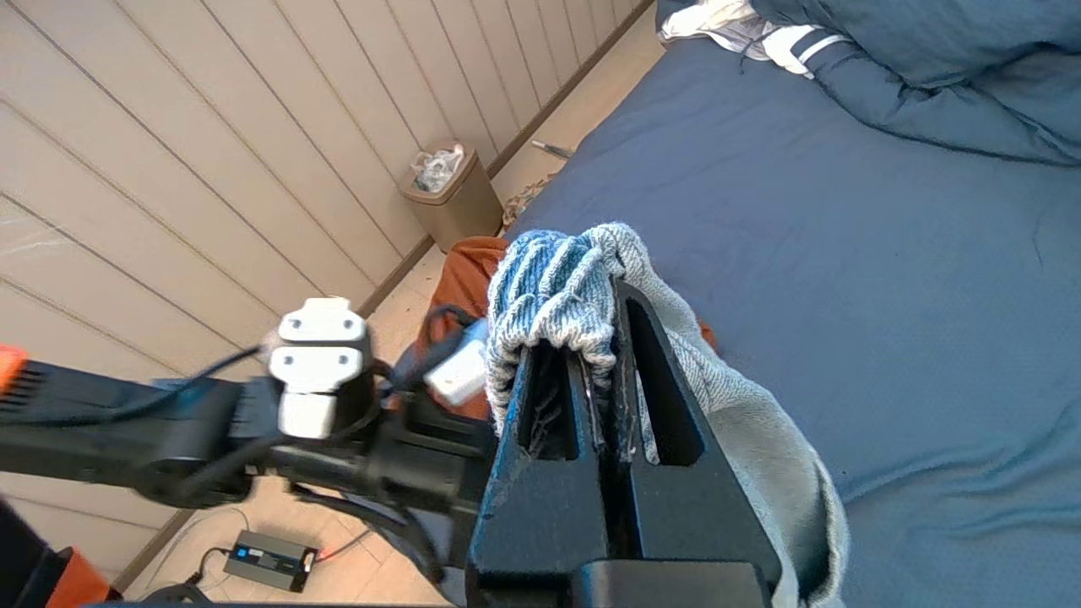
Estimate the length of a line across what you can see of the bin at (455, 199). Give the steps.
Physical size: about 25.6 cm
Edge pixels: (417, 217), (491, 183)
Apparent size = sqrt((491 - 417)^2 + (217 - 183)^2) = 81 px
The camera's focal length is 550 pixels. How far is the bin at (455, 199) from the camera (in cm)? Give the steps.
Distance from the camera = focal length * physical size / apparent size = 550 * 25.6 / 81 = 173.8 cm
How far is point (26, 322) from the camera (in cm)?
108.0
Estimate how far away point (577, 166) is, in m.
1.06
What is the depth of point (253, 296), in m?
1.46
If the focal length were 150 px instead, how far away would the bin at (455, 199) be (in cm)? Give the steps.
Distance from the camera = focal length * physical size / apparent size = 150 * 25.6 / 81 = 47.4 cm
